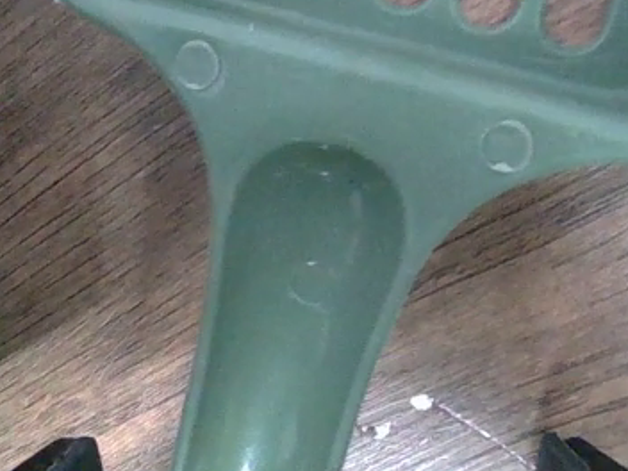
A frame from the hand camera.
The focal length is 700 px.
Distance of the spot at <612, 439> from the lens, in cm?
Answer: Approx. 9.7 cm.
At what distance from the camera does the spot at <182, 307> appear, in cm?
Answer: Approx. 10.7 cm.
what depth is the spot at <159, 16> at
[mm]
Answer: Approx. 73 mm.
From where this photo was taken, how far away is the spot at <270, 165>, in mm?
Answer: Approx. 76 mm.
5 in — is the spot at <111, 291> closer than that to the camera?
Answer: Yes.
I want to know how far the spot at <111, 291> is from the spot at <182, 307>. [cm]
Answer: Approx. 1.2 cm.
